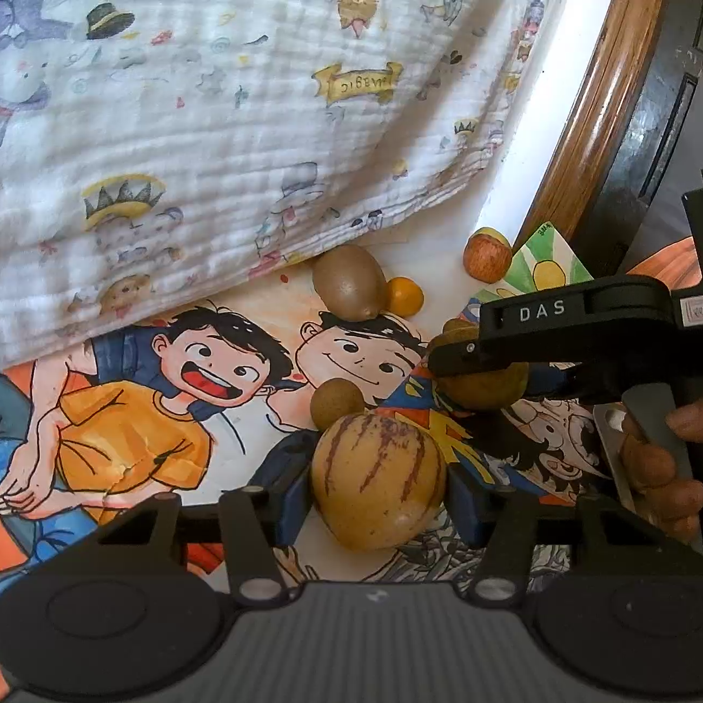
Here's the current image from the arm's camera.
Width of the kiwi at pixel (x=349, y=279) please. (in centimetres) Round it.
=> 5
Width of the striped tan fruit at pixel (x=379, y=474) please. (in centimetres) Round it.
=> 4
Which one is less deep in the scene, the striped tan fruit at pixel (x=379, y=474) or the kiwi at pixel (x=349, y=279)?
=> striped tan fruit
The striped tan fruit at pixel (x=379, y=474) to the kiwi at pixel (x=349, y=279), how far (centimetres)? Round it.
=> 18
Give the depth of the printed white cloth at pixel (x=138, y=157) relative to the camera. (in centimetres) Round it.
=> 11
